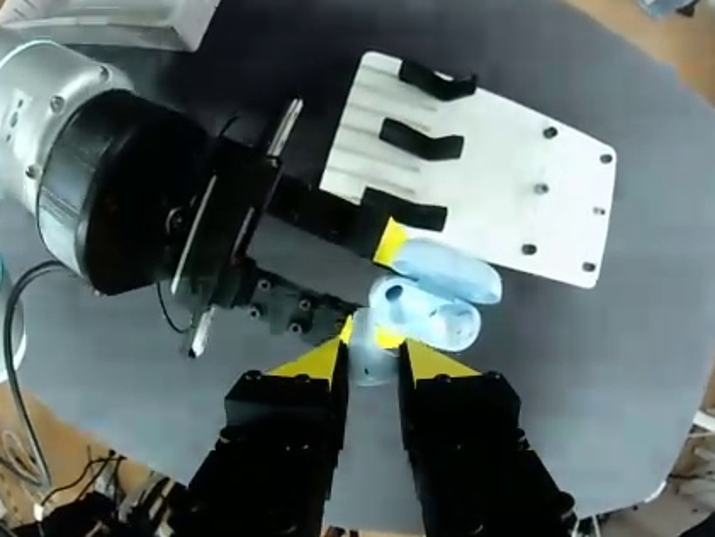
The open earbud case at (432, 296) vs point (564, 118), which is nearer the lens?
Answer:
the open earbud case at (432, 296)
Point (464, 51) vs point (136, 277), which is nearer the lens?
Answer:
point (136, 277)
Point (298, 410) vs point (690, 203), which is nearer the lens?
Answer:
point (298, 410)
